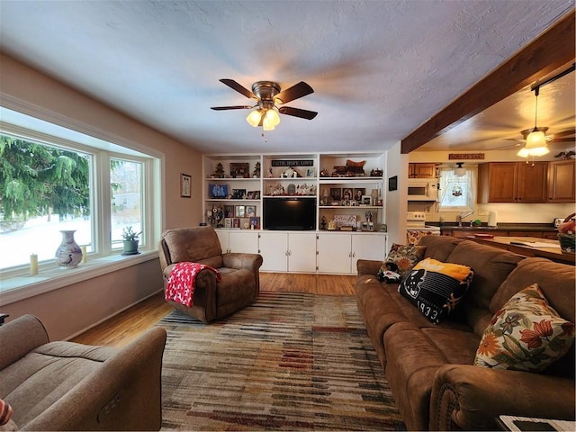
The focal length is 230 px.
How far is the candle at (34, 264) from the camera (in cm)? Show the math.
Edge pixels: (34, 253), (34, 275)
True size ~ 18.8 cm
Size in pixels = 275 - 253 = 22 px
Distance = focal length * true size / size in pixels = 230 * 18.8 / 22 = 196.5 cm
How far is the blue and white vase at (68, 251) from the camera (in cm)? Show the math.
Edge pixels: (68, 229), (68, 267)
True size ~ 37.1 cm
Size in pixels = 267 - 229 = 38 px
Distance = focal length * true size / size in pixels = 230 * 37.1 / 38 = 224.6 cm
